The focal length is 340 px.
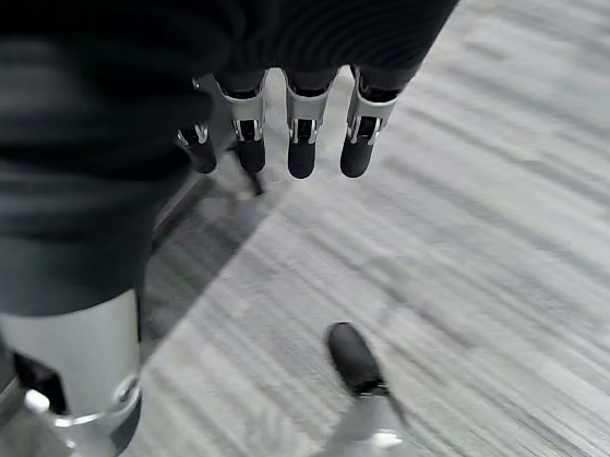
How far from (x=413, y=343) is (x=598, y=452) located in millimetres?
272

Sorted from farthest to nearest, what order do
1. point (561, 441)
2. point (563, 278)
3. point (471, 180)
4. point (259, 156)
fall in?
point (471, 180), point (563, 278), point (561, 441), point (259, 156)

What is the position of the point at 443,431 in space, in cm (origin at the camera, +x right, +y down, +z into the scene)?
(20.1, 29.6, 50.4)

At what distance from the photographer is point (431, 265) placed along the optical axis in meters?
0.599

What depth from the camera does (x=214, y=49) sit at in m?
0.059

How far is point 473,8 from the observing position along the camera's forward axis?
810 mm

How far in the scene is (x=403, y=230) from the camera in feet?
2.058

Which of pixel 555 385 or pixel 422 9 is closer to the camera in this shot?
pixel 422 9

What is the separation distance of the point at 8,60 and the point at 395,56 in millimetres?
73

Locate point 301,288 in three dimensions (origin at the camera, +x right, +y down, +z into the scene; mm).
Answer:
(-6, 107, 606)

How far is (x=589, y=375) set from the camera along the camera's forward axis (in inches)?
20.30

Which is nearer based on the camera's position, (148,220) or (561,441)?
(148,220)

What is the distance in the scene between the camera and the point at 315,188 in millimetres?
679

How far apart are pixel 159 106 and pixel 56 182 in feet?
0.063

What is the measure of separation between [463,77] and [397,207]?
1.026 feet

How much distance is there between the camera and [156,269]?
650 mm

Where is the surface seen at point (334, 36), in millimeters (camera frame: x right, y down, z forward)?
(6, -38, 73)

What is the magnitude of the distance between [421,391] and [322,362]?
0.504 feet

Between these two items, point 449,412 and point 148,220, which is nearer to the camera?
point 148,220

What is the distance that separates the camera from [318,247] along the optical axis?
0.632 meters

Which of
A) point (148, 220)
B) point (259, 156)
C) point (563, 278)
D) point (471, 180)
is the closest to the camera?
point (148, 220)

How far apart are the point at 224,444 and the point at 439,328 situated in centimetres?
39.0

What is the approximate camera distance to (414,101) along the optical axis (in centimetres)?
72.9
